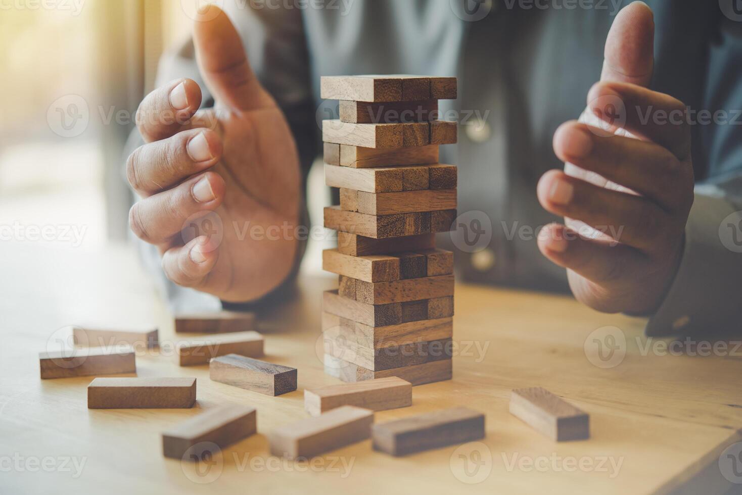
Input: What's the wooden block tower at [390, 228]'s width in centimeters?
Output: Roughly 6.0 cm.
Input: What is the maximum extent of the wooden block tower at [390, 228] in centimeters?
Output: Roughly 14.3 cm.
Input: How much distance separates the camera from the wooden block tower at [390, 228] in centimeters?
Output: Roughly 48.4 cm.
